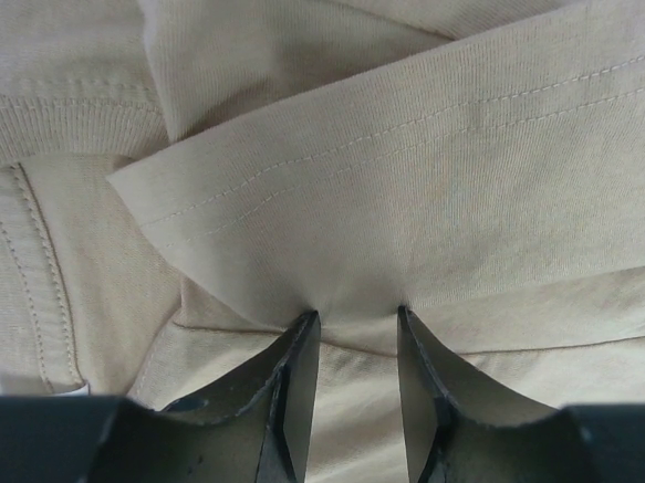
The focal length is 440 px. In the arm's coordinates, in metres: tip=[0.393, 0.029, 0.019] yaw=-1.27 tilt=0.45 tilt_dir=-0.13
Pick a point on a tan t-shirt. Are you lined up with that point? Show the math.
Tan t-shirt: pixel (443, 210)
Spot straight below the gripper: (353, 314)
Error right in the image ~ 0.028 m
Error up in the image ~ 0.039 m
Image right, in the arm's axes = (cos(yaw), sin(yaw)) = (cos(-1.27), sin(-1.27)) = (0.296, -0.955)
Image up, in the arm's axes = (-sin(yaw), cos(yaw)) = (0.955, 0.296)
Move = error right * image right + error up * image up = 0.028 * (0.296, -0.955) + 0.039 * (0.955, 0.296) = (0.046, -0.015) m
Goal = tip + move = (0.393, 0.029) + (0.046, -0.015) = (0.439, 0.014) m
Length of the move = sqrt(0.046**2 + (-0.015)**2) = 0.048 m
Lined up (within 0.02 m)? 0.048 >= 0.02, so no
